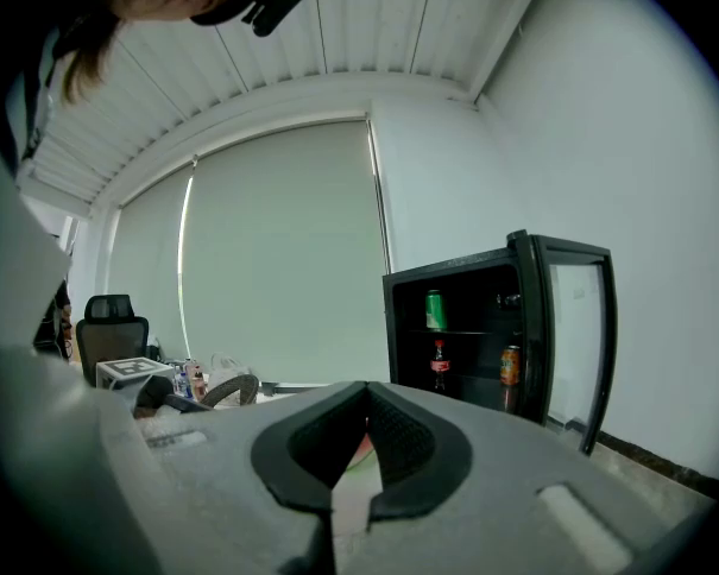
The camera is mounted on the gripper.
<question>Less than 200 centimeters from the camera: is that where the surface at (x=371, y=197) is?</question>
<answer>Yep.</answer>
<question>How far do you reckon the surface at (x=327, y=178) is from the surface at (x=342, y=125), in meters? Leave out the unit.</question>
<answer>0.608</answer>
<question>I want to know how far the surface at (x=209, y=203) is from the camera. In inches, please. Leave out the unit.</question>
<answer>45.1</answer>
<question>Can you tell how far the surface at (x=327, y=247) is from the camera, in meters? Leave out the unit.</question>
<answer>1.107</answer>
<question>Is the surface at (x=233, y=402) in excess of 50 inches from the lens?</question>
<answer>Nope.</answer>
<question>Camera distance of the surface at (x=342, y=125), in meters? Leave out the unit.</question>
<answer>1.215</answer>
